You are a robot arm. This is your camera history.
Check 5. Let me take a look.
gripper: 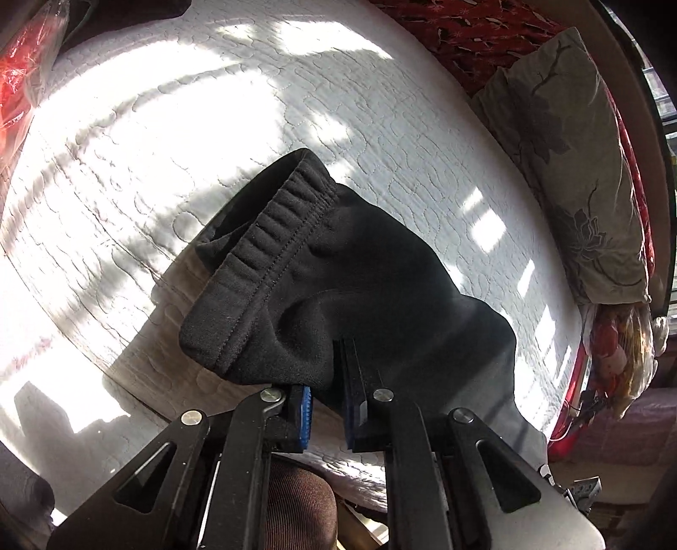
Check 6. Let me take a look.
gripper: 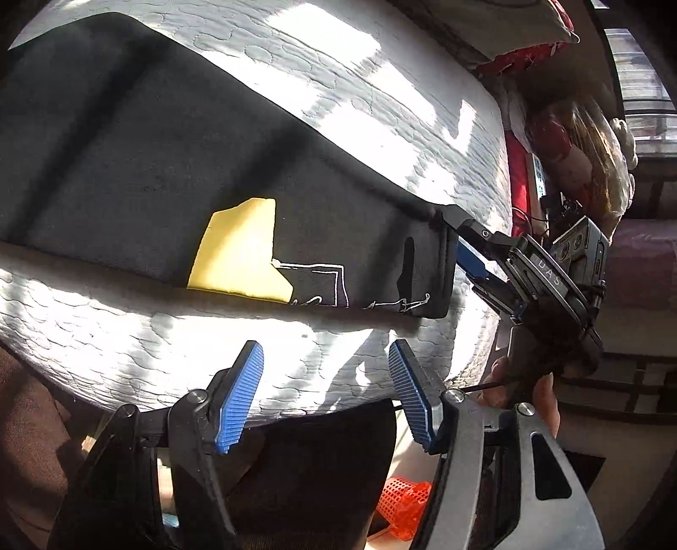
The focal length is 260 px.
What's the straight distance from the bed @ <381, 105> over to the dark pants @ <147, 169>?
Approx. 7.9 inches
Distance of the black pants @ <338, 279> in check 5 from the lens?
Approx. 6.1 inches
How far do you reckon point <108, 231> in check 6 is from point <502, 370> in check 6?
Approx. 11.2 inches
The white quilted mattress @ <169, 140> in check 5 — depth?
Approx. 5.0 inches
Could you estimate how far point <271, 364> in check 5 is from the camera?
Approx. 4.1 inches
